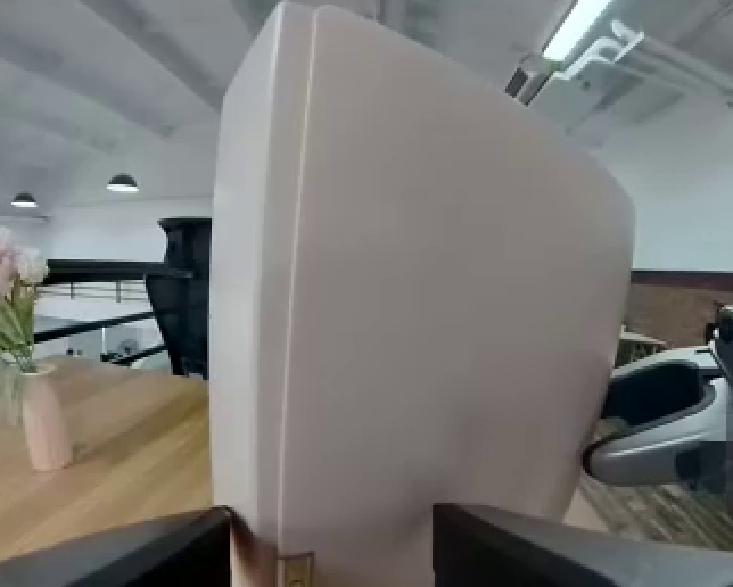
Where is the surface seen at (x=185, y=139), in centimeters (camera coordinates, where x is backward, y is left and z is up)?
(-552.5, 316.2, 285.9)

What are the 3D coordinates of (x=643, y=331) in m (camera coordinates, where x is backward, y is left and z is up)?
(-3.168, -2.941, -0.311)

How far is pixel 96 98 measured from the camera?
3936 millimetres

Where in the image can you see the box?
(394, 337)

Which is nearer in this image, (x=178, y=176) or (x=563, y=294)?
(x=563, y=294)

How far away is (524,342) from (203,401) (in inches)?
24.67

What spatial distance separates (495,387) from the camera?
10.9 centimetres

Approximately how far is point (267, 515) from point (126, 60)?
5.626 meters

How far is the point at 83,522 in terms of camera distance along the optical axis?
0.741ft

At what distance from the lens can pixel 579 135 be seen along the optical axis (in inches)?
164.07

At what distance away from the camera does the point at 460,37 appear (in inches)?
121.29

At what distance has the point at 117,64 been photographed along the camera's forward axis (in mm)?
3580

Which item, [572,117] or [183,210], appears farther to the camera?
[183,210]

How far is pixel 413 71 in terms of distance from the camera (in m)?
0.089

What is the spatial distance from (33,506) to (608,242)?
1.723ft

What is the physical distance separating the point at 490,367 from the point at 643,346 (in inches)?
163.70

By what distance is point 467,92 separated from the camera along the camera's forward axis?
0.102m

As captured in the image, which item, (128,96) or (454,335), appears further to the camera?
(128,96)
